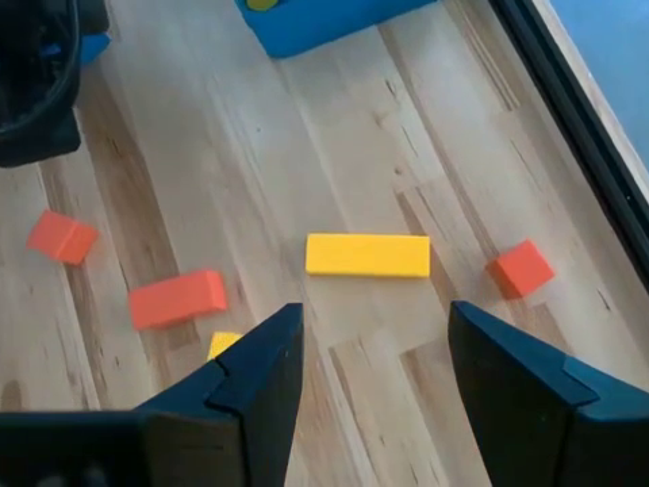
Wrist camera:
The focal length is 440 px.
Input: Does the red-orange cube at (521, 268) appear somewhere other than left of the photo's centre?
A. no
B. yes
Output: B
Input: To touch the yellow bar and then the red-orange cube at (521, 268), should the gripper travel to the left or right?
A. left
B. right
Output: B
